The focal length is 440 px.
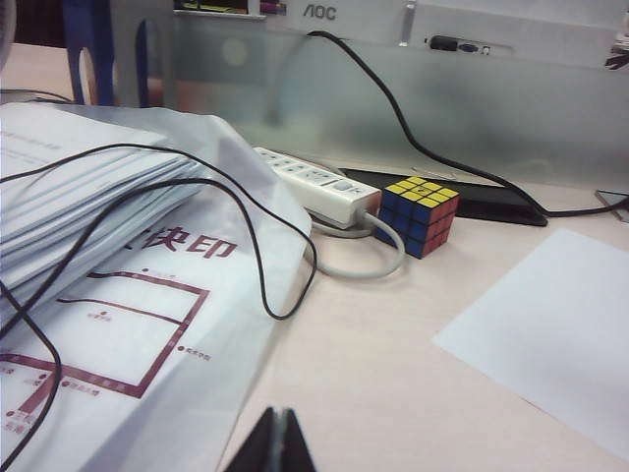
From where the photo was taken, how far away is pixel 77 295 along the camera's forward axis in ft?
1.001

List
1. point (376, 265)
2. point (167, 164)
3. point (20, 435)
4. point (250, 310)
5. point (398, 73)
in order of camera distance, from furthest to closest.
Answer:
point (398, 73) > point (376, 265) > point (167, 164) > point (250, 310) > point (20, 435)

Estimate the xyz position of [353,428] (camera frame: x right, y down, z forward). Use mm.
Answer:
(18, 116, 272)

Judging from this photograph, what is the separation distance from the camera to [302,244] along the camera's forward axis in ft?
1.270

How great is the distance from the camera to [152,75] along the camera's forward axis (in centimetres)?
59.8

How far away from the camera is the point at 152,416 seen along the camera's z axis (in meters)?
0.245

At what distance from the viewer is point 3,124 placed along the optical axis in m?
0.419

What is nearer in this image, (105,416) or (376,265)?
(105,416)

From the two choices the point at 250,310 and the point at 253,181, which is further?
the point at 253,181

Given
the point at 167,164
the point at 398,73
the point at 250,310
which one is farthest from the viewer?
the point at 398,73

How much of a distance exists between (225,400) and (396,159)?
0.483 m

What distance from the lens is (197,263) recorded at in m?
0.349

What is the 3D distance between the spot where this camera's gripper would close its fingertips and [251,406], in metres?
0.198

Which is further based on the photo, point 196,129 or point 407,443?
point 196,129

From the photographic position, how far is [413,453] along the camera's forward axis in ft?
0.855

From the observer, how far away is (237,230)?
398 millimetres

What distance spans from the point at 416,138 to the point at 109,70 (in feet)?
1.322

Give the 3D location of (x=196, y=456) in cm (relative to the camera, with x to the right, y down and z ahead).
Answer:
(-6.8, 11.8, 24.1)

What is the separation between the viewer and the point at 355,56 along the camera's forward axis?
0.574 meters

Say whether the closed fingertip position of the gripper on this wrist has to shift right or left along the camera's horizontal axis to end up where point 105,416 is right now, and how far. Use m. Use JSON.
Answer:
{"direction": "left", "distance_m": 0.105}

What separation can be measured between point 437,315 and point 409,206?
4.43 inches

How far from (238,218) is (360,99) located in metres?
0.308

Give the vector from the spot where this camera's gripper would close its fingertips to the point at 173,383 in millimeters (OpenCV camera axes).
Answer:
(-78, 48, 166)

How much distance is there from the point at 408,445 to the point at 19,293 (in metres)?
0.248

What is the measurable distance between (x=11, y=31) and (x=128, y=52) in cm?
23.8

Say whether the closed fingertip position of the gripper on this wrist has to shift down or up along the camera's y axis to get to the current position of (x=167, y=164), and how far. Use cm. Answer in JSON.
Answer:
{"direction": "up", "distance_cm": 10.0}

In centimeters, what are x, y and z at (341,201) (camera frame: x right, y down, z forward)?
(1.9, -3.7, 45.1)
